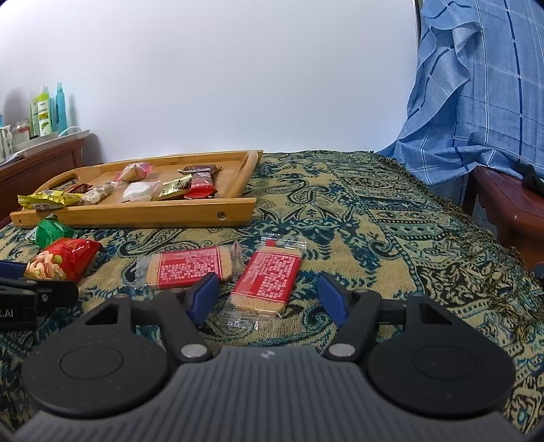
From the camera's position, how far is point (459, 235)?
0.718 feet

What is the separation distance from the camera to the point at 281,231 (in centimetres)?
22.9

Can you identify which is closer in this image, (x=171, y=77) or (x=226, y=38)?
(x=226, y=38)

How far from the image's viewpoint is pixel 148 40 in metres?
0.55

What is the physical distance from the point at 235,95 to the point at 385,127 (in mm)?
432

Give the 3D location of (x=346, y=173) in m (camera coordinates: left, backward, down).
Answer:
(-0.132, -0.415, -0.073)

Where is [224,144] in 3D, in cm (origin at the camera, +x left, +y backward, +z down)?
(12.6, -68.9, -20.3)

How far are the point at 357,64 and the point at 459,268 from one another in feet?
2.03

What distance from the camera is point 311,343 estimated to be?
4.99 inches

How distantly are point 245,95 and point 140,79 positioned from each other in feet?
1.09

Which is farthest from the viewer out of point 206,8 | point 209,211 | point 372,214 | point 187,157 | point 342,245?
point 206,8

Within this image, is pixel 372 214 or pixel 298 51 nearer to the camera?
pixel 372 214

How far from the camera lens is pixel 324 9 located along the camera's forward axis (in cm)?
50.9

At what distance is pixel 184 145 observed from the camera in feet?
2.27

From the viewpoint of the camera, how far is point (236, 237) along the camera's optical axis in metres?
0.22

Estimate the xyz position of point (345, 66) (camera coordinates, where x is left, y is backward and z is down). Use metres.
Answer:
(-0.208, -0.581, -0.407)

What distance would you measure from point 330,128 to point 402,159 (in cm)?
21.7

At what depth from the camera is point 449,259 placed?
184 millimetres

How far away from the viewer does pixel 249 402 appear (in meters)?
0.04

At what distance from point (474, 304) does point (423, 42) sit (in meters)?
0.69

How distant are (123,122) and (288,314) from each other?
78.5 cm

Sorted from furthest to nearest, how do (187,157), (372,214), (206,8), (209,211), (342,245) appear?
(206,8), (187,157), (372,214), (209,211), (342,245)

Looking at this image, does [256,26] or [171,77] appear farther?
[171,77]
